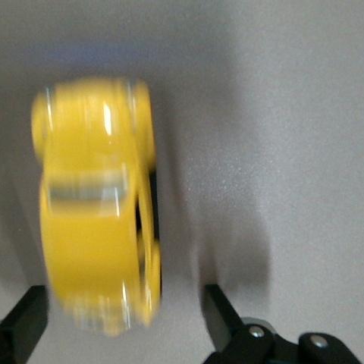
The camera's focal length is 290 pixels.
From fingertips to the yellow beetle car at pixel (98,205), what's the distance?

8.1 centimetres

